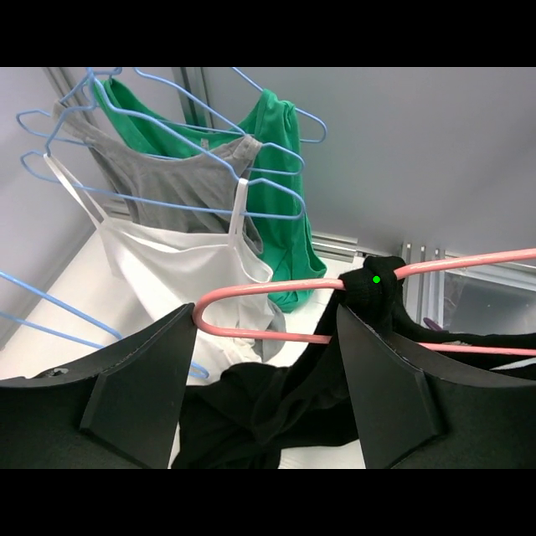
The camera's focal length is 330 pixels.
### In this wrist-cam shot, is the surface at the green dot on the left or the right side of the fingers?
right

